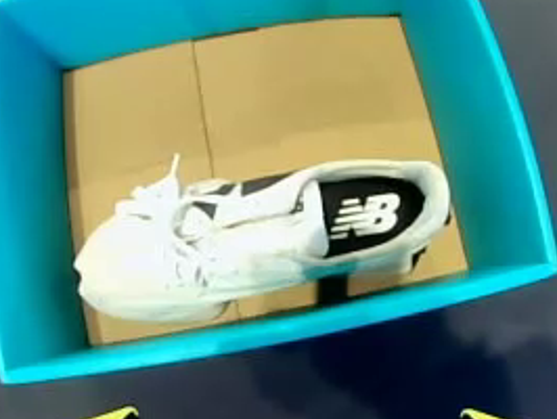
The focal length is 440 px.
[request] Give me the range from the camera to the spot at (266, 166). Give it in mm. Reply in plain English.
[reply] Seen from the camera, the spot at (266, 166) lies at a depth of 393 mm.
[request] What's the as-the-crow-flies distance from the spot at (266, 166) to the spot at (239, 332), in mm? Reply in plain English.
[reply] A string stretched from the spot at (266, 166) to the spot at (239, 332) would measure 186 mm.
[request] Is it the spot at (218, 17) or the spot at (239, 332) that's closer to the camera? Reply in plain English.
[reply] Of the two, the spot at (218, 17) and the spot at (239, 332), the one nearest the camera is the spot at (239, 332).
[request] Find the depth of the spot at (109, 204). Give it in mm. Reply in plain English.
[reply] Looking through the camera, the spot at (109, 204) is about 389 mm away.
